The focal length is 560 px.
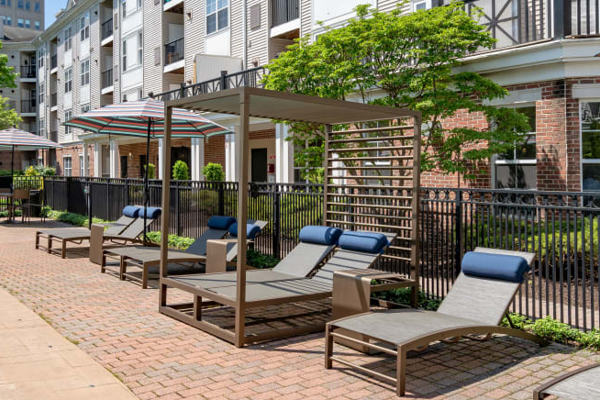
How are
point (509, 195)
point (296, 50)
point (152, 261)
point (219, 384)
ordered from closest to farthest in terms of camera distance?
point (219, 384)
point (509, 195)
point (152, 261)
point (296, 50)

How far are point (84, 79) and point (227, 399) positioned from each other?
36.9 metres

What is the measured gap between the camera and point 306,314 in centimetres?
650

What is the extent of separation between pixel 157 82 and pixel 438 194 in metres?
23.4

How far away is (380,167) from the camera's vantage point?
24.2 ft

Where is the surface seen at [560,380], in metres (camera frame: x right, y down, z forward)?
(1.57, 1.09, 3.54)

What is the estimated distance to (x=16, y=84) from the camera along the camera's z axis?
41.1 metres

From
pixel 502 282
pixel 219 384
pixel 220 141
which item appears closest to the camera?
pixel 219 384

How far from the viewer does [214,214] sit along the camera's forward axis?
38.7 feet

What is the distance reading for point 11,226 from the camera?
17411 millimetres

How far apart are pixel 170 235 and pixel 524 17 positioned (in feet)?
29.5

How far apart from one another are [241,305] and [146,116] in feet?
19.2

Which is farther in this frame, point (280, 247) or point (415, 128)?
point (280, 247)

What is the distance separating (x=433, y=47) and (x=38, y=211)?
16.8 metres

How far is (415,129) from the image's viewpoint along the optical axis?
7.14 meters

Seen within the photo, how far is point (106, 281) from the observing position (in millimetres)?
8859

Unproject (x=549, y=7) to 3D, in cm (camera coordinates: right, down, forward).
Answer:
(488, -379, 1110)

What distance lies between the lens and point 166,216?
680 cm

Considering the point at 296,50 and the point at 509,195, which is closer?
the point at 509,195

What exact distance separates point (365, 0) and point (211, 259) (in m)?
11.3

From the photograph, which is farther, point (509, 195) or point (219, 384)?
point (509, 195)

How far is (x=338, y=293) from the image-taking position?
576cm

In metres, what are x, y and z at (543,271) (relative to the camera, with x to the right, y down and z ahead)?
(3.18, 0.92, 7.56)
